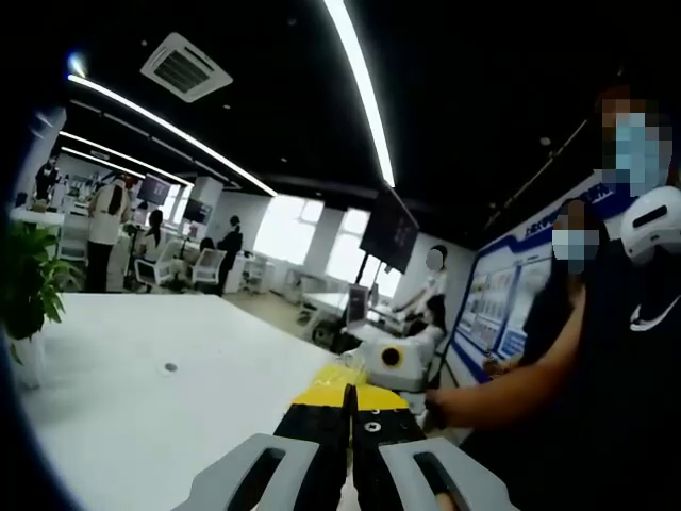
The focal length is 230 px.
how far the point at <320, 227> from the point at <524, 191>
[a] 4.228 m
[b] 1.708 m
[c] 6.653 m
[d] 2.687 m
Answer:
a
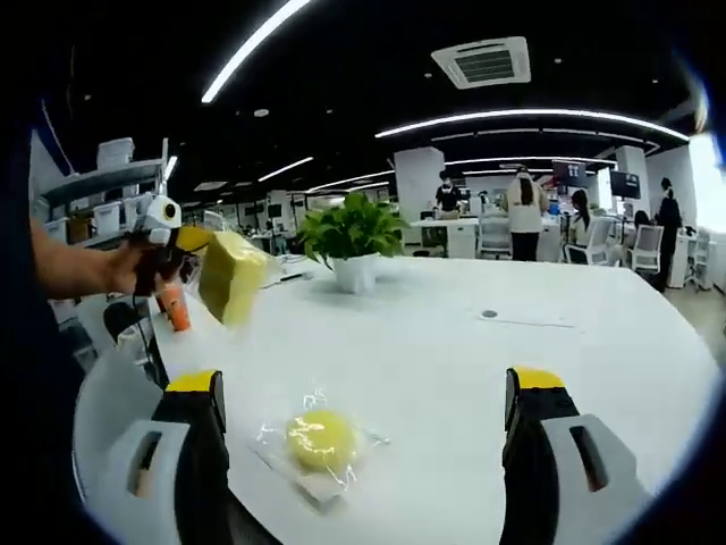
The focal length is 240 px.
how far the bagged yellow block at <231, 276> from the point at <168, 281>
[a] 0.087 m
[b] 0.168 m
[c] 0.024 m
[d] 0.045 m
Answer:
b
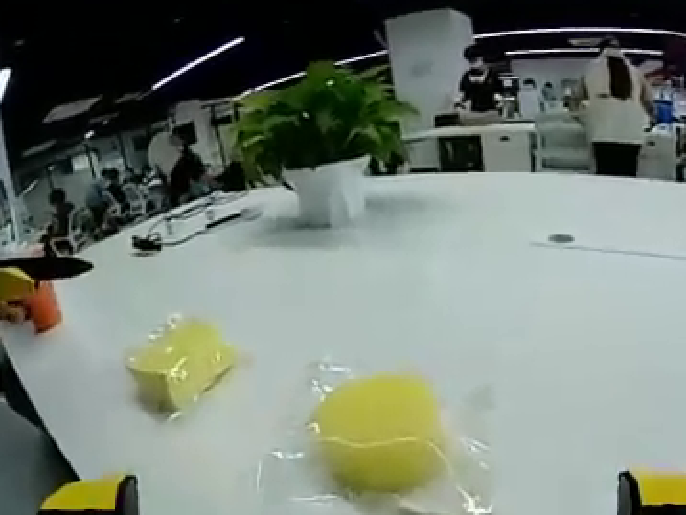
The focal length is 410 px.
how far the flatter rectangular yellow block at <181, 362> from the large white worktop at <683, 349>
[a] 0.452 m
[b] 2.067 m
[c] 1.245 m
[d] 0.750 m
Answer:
a
